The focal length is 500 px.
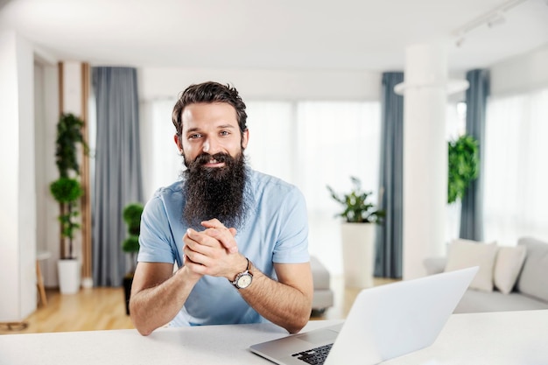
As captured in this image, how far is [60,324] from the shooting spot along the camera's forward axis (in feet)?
14.0

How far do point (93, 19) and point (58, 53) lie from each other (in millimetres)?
1418

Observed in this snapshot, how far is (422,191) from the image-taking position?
186 inches

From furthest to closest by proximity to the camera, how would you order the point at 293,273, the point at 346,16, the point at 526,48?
the point at 526,48 > the point at 346,16 > the point at 293,273

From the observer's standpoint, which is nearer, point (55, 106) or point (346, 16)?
point (346, 16)

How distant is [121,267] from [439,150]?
3715mm

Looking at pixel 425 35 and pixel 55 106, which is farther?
pixel 55 106

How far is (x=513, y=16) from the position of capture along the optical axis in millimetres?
4070

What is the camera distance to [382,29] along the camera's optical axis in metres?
4.41

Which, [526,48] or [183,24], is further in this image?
[526,48]

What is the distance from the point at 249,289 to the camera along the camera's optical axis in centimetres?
133

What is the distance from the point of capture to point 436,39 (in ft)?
15.4

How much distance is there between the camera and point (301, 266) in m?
1.53

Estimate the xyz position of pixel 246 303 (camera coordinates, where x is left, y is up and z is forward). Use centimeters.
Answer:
(8, -37, 154)

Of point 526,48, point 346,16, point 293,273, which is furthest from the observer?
point 526,48

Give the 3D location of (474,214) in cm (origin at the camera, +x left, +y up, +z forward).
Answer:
(-240, -39, 602)

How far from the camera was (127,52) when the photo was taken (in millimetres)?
5137

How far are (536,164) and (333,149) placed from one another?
87.5 inches

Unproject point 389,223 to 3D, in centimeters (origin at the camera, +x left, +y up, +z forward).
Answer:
(-141, -50, 618)

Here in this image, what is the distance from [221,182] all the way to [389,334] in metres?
0.71

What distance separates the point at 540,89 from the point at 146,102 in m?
4.29

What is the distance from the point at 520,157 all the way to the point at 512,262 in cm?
207

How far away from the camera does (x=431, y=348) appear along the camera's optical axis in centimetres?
123
